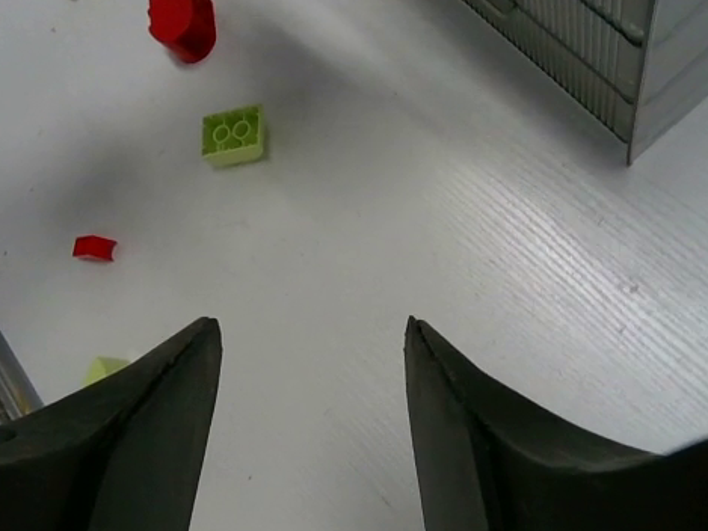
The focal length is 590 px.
<question>The point at (x=677, y=27) vs the point at (x=474, y=44), which is nearer the lens?</question>
<answer>the point at (x=677, y=27)</answer>
<question>How far away does the point at (x=189, y=371) sit from the point where this was shot? Round it.</question>
<answer>approximately 12cm</answer>
<question>please estimate depth for the point at (x=616, y=125)
Round it.</question>
<answer>approximately 32cm</answer>
